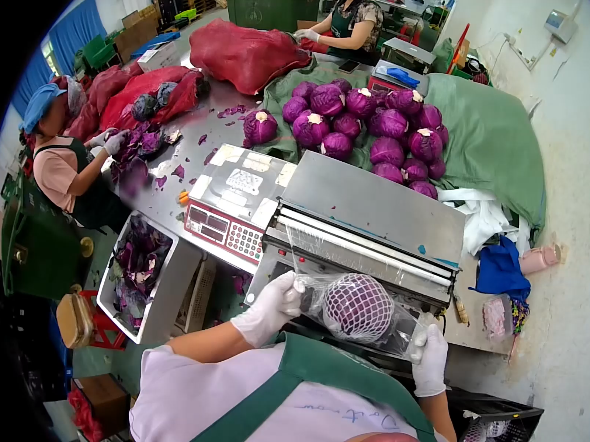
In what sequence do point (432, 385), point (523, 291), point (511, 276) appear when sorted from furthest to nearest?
1. point (511, 276)
2. point (523, 291)
3. point (432, 385)

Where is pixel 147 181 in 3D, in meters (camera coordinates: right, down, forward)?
(-0.614, -0.165, 0.785)

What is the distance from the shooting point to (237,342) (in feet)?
1.054

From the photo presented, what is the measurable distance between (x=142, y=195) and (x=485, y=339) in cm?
137.1

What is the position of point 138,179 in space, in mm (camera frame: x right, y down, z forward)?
(-698, -186, 819)

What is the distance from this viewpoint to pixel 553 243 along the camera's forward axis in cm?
34.7

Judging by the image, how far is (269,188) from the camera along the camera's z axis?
617mm

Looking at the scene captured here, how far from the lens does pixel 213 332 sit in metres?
0.325

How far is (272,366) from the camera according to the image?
0.838 feet

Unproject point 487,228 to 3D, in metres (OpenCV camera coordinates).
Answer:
(0.613, 0.019, 0.537)

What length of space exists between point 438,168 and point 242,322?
2.438 feet

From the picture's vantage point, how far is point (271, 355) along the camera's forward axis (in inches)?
11.73

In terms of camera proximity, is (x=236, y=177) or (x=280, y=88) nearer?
(x=236, y=177)

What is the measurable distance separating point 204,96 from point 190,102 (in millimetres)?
127

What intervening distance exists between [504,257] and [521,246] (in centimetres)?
8.9

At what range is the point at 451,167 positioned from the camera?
26.99 inches

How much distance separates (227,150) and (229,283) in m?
0.966

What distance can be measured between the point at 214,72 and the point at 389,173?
1.031m

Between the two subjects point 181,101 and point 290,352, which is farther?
point 181,101

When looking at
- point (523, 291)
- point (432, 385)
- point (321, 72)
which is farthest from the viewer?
point (321, 72)

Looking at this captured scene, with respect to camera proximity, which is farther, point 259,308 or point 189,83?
point 189,83

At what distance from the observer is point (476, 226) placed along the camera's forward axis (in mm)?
562

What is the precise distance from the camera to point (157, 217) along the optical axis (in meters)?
0.747
